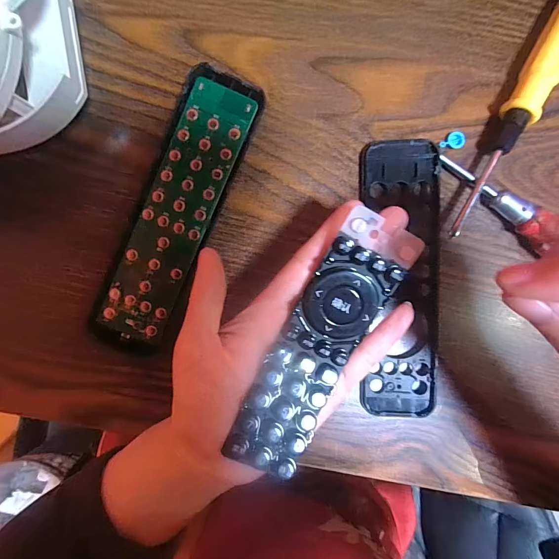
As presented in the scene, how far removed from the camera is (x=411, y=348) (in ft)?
0.690

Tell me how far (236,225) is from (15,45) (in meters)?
0.130

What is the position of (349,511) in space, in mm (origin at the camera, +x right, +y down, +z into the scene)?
(66, 219, 317)

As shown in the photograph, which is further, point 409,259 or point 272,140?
point 272,140

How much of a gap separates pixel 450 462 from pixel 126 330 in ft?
0.718

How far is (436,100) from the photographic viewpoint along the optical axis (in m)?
0.205

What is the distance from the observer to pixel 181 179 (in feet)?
0.617

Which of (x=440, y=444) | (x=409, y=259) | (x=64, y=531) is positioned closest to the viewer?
(x=409, y=259)

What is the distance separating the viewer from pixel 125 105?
0.199 meters

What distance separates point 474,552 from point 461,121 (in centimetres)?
53.7

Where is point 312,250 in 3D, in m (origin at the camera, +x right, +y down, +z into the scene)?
(0.016, -0.014, 0.163)

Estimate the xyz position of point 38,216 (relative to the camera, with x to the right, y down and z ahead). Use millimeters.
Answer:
(-148, -39, 206)

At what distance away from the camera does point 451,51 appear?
0.204m

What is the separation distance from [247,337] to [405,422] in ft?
0.414

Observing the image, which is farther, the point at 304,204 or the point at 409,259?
the point at 304,204

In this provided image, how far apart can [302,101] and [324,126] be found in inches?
0.77

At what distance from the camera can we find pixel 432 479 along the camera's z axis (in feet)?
0.710

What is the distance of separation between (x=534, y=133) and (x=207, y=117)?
200mm

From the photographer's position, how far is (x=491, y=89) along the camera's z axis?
0.677 feet

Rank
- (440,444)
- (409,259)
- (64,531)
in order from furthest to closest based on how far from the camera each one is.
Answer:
(440,444) > (64,531) > (409,259)

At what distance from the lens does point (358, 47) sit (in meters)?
0.202

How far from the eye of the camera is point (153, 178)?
0.187m

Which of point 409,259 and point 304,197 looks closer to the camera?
point 409,259
